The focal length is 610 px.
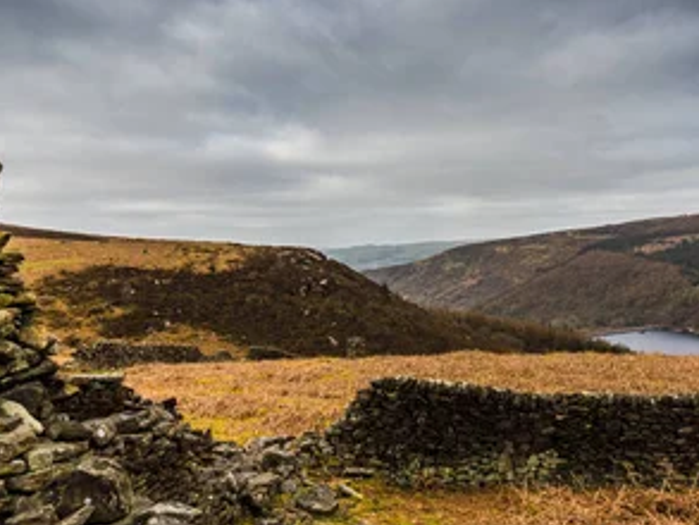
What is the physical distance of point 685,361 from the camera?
25.9 meters

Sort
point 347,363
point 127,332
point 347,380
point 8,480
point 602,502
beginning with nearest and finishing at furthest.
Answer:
point 8,480, point 602,502, point 347,380, point 347,363, point 127,332

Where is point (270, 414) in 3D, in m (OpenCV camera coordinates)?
(-2.16, 4.41, 17.81)

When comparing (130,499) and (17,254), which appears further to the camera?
(17,254)

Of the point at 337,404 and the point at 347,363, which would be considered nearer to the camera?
the point at 337,404

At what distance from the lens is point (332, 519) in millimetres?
9289

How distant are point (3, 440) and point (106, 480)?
1313mm

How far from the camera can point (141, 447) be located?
28.2ft

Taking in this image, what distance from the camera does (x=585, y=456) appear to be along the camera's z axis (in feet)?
37.5

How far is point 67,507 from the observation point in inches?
239

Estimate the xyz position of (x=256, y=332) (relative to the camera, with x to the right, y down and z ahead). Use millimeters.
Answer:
(-7649, 6168, 53146)

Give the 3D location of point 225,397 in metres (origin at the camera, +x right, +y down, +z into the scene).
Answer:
(-4.06, 4.61, 21.04)

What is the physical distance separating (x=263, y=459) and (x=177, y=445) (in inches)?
77.9

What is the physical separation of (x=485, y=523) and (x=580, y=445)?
318cm

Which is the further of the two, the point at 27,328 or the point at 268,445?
the point at 268,445

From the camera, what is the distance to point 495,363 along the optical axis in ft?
88.0

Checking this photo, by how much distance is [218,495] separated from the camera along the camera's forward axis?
828 cm

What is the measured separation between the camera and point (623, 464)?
1123 cm

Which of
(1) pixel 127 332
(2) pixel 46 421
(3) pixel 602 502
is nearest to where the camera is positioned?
(2) pixel 46 421

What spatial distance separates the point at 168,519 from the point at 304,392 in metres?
16.1

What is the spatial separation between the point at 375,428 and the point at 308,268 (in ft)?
183

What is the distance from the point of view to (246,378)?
2595cm

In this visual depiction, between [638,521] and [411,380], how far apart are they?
5.00m
